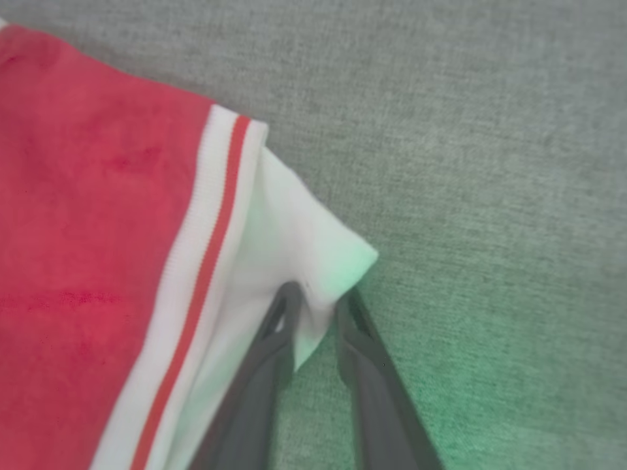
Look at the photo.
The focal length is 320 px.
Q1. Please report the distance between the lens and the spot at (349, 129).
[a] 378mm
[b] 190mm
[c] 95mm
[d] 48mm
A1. c

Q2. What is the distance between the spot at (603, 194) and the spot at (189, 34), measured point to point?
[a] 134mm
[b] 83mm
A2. a

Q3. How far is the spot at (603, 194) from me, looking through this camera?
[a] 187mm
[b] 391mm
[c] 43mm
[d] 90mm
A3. d

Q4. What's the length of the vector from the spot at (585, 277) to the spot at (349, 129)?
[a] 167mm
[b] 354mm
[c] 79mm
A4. c

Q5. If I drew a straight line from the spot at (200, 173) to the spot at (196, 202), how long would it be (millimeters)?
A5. 8mm

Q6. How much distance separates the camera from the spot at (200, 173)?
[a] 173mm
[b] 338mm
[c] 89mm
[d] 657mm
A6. c

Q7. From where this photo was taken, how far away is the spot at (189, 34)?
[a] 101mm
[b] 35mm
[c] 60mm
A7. a

